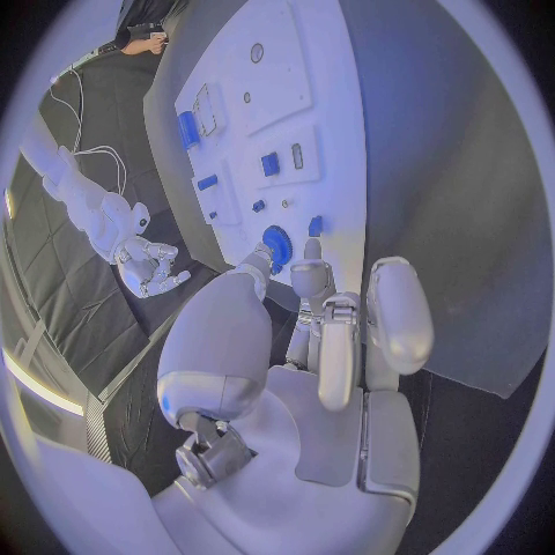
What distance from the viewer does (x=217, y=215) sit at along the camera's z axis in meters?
0.328

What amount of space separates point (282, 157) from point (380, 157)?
4.52 inches

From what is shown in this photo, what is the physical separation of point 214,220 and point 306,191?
0.252 metres

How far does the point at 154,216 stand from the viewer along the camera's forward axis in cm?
84.3

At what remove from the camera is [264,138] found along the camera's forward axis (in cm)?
17.7

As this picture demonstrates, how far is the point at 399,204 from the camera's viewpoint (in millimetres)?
128

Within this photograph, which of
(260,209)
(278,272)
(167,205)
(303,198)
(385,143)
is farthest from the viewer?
(167,205)

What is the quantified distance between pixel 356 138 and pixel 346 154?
1.8cm

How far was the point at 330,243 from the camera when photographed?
0.680 ft

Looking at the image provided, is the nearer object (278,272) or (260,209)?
(260,209)

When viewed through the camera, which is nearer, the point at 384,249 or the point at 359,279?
the point at 384,249

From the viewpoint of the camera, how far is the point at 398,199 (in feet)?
0.416

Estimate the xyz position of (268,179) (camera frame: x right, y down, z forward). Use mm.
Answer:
(-16, -115, 207)

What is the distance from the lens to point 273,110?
5.68 inches

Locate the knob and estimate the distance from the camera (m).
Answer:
(276, 243), 0.254 m

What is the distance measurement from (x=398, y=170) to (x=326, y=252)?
12.9 cm

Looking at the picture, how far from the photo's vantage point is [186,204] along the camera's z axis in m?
0.461

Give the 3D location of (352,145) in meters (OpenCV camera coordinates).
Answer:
(0.073, -0.109, 0.126)
